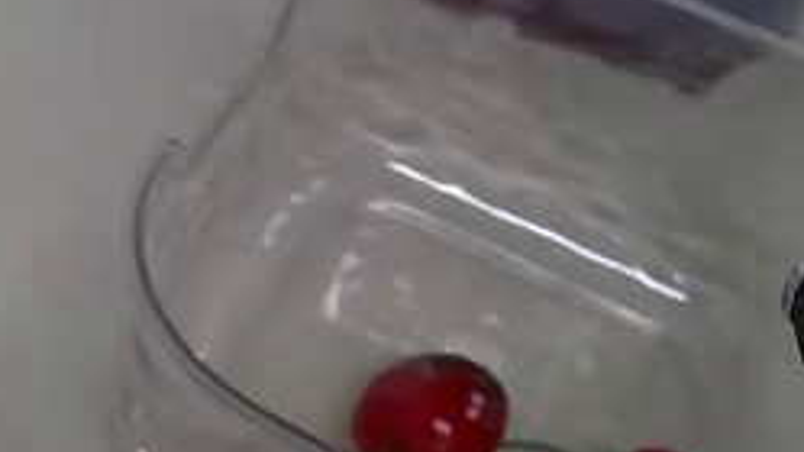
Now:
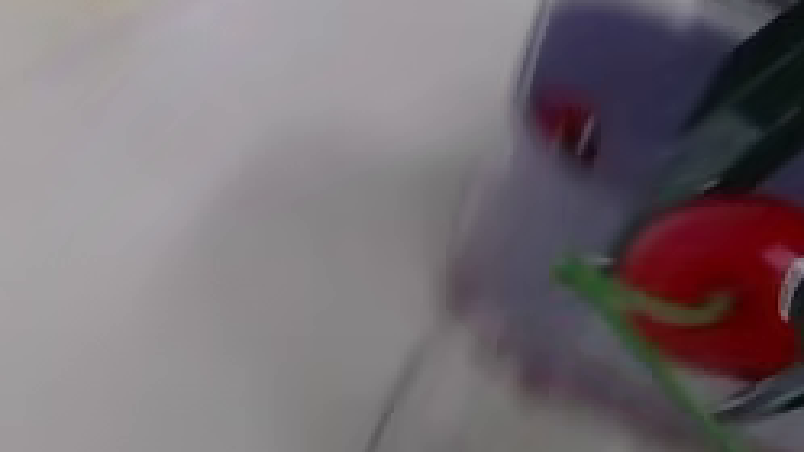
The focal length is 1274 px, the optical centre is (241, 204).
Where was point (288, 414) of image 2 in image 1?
[211, 48]
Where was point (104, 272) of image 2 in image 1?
out of view
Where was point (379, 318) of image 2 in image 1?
out of view
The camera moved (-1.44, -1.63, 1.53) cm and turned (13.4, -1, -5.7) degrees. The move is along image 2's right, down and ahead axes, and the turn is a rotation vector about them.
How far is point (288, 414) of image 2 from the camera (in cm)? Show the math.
Same point in image 1: (211, 48)
Lens distortion: small
Corrected for the turn = (211, 48) rotated by (-13.4, 1, 5.7) degrees = (234, 346)
Shift in y = 346 - 414 = -68 px
Pixels from centre = 346 - 204 = 142 px
Depth = (focal length * move down - pixels from centre * move ahead) / shift = (1274 * (-1.63) - 142 * 1.53) / (-68) = (-2076.62 - 217.26) / (-68) = -2293.88 / (-68) = 33.7 cm
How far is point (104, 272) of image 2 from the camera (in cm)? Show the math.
Same point in image 1: out of view, so can't triangulate
Estimated depth ~ 36.2 cm
